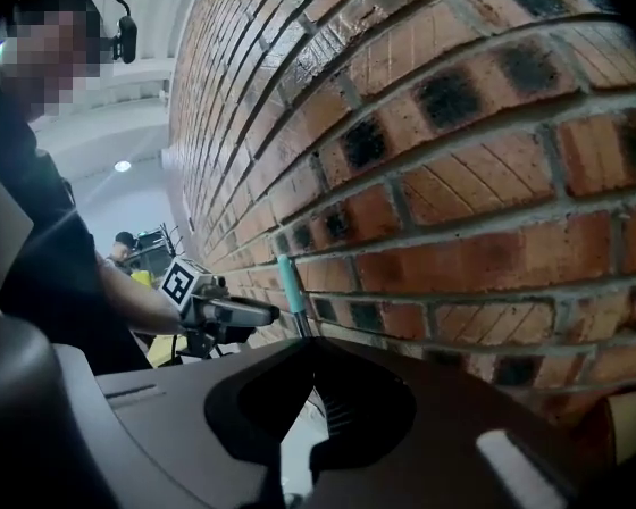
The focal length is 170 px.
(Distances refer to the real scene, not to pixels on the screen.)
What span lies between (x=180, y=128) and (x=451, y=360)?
4.428 feet

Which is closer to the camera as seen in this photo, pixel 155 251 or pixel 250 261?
pixel 250 261

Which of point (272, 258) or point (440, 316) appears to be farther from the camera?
point (272, 258)

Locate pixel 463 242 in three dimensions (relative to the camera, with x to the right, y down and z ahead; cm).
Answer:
(11.3, -0.9, 10.9)

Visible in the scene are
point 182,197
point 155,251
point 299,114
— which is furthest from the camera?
point 155,251

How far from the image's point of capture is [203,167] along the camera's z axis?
0.490 m

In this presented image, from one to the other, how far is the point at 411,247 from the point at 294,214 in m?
0.160

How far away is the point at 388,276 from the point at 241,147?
0.333 m

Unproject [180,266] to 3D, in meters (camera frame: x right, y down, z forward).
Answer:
(-0.218, 0.019, 0.226)

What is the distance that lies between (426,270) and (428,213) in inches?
2.02

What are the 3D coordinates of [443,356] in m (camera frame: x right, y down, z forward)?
(0.137, 0.111, 0.147)

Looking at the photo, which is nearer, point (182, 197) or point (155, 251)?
point (182, 197)

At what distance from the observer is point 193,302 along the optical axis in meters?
0.214

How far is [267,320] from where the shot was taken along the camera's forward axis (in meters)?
0.245

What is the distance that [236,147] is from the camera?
28.9 cm

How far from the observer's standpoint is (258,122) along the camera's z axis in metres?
0.220

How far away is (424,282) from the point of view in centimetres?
14.3

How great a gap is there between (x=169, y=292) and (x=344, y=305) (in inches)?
10.61

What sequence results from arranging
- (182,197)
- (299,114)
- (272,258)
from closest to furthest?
1. (299,114)
2. (272,258)
3. (182,197)

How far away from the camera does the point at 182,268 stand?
0.225 meters

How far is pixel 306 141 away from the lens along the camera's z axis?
17.7 centimetres

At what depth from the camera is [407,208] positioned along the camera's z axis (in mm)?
133

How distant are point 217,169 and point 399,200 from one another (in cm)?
47.4
